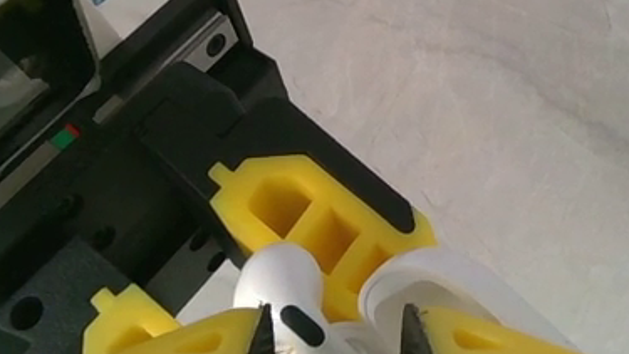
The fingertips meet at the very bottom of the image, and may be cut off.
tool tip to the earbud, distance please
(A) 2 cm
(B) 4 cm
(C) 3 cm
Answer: (A)
